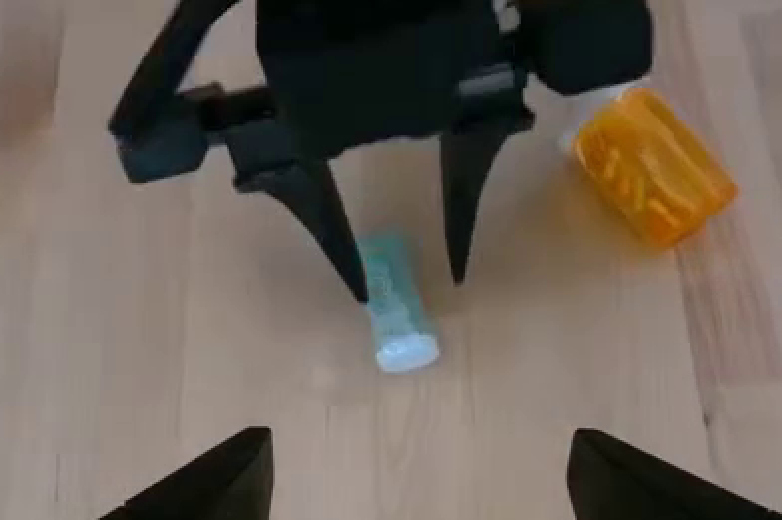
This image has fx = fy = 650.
Which way, leftward or rightward in the camera's view, must the small teal cylindrical bottle at (405, 341) be slid to knock into the orange bottle at (649, 164)? Answer in JSON.
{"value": "rightward"}
If a scanner moves across this frame right to left, which of the orange bottle at (649, 164) or the small teal cylindrical bottle at (405, 341) gets scanned earlier? Answer in JSON.
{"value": "the orange bottle"}
